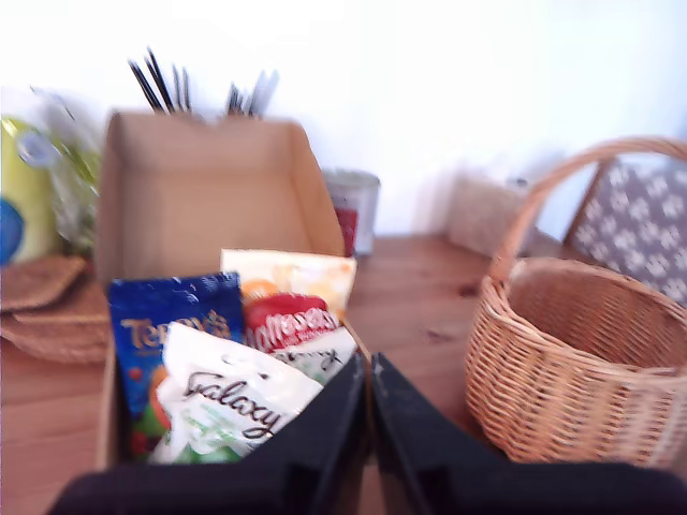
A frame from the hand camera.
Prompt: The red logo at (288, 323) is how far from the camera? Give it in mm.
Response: Close to 430 millimetres.

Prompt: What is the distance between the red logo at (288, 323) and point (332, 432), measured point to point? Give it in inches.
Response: Estimated: 13.6 inches.

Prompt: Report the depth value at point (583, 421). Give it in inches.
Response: Approximately 13.9 inches.

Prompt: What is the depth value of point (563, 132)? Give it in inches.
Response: Its depth is about 35.4 inches.

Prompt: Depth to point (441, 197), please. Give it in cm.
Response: Estimated at 87.1 centimetres.

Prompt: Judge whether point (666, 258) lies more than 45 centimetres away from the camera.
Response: yes

